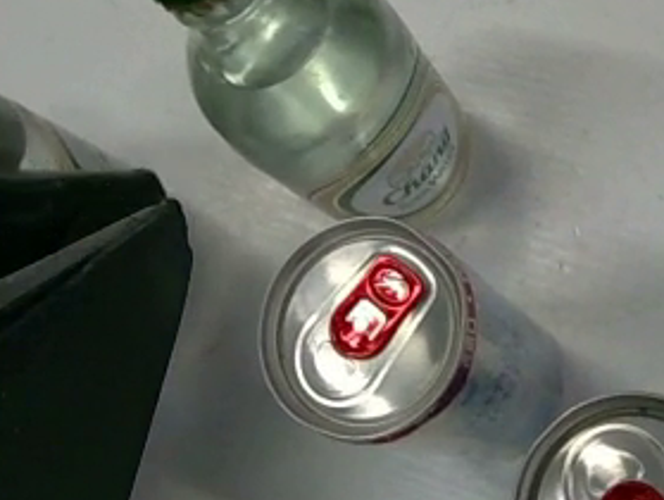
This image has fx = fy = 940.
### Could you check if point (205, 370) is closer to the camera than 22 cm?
No.

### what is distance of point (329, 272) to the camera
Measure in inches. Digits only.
9.1

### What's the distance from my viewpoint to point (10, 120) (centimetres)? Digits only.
31.9

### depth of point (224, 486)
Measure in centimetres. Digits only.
37.3

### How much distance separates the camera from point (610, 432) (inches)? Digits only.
7.7

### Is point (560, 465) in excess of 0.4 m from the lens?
No.

